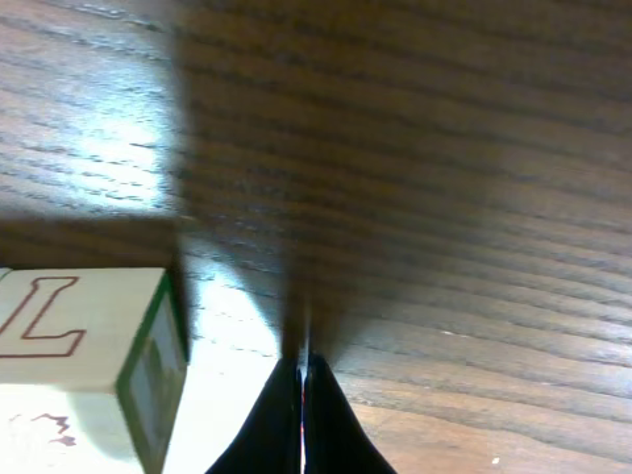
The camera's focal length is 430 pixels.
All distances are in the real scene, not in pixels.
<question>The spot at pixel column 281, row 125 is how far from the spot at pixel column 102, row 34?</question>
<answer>approximately 29 mm</answer>
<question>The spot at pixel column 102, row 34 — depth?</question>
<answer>approximately 59 mm</answer>
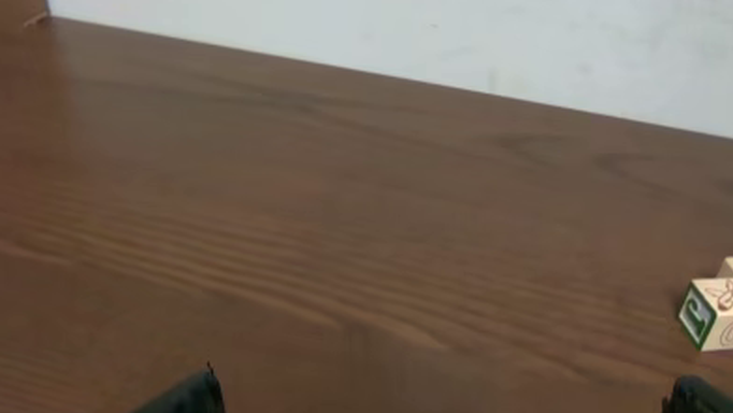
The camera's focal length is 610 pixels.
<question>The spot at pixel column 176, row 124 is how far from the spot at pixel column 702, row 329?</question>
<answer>approximately 418 mm</answer>
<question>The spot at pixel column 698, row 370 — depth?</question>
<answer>approximately 312 mm</answer>
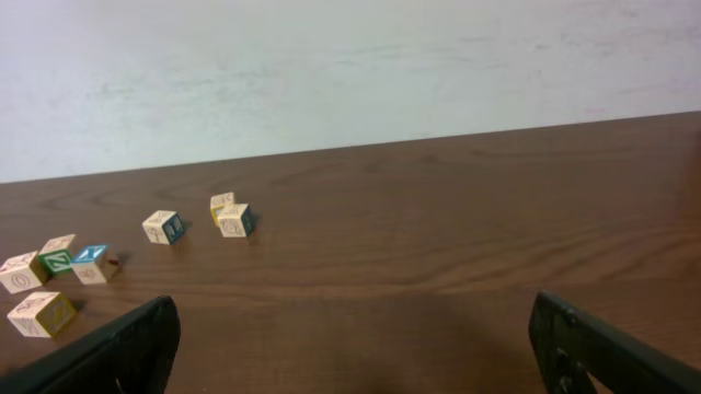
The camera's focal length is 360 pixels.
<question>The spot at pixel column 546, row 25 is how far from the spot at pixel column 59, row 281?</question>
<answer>approximately 707 mm</answer>
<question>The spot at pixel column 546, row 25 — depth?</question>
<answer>approximately 509 mm</answer>
